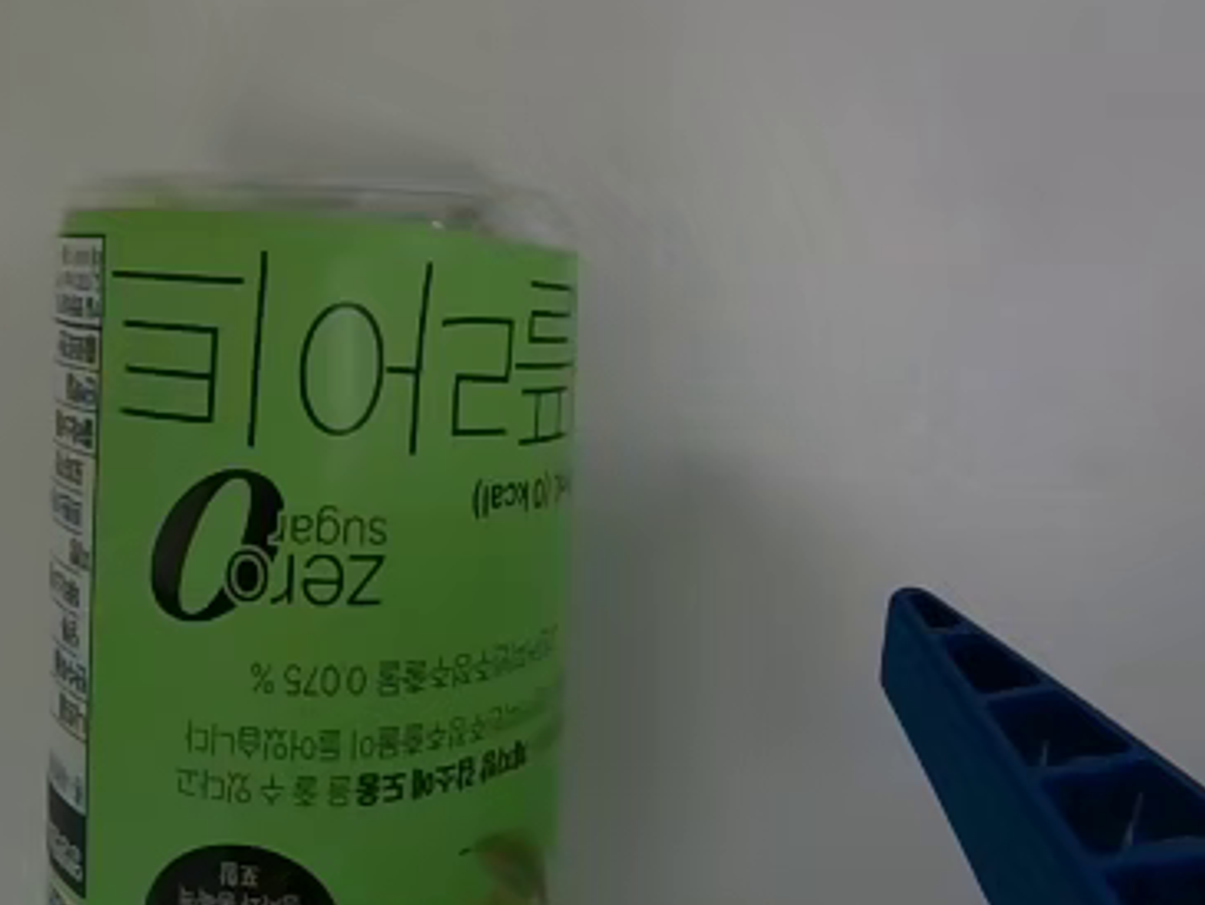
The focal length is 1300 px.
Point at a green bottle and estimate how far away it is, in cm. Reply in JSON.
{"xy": [308, 761], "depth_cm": 13.4}
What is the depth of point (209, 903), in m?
0.135
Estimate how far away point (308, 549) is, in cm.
13.4
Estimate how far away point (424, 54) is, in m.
0.193
